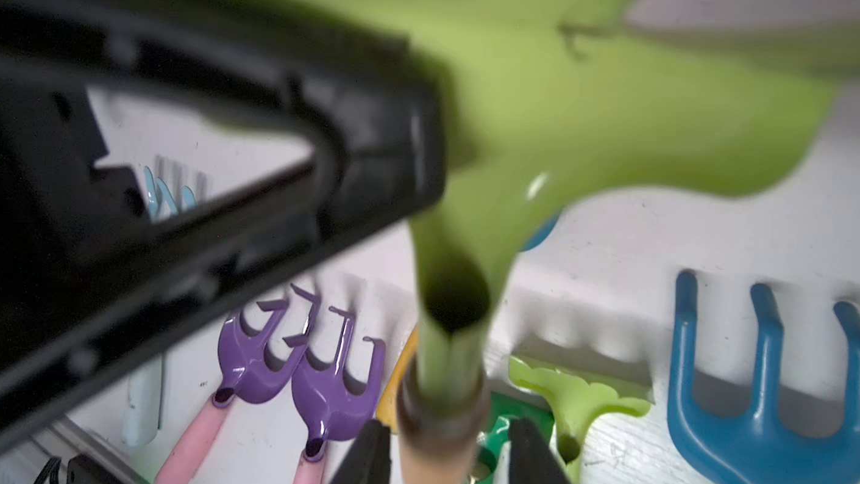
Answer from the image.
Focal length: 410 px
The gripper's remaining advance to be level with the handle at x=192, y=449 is 14.6 centimetres.
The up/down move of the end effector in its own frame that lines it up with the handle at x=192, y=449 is 21.7 centimetres down.
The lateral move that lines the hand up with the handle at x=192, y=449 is 19.8 centimetres to the left.
